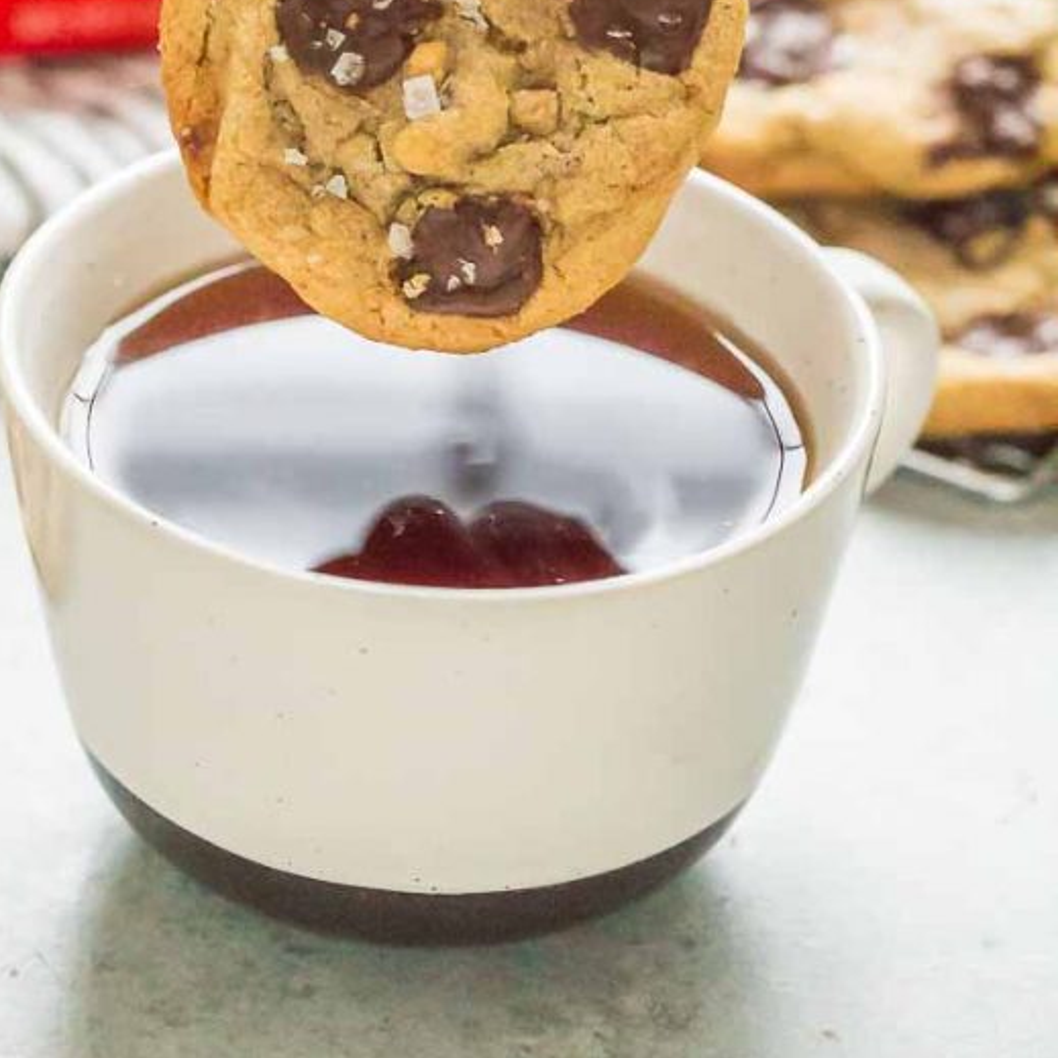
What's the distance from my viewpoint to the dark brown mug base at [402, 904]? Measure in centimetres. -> 49.2
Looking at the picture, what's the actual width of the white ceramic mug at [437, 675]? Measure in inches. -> 4.0
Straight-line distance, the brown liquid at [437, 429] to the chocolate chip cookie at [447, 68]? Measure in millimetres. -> 63
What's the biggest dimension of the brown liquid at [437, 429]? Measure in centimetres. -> 9.9
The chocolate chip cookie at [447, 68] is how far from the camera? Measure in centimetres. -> 48.8
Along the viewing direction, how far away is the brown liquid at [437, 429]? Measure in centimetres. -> 52.9
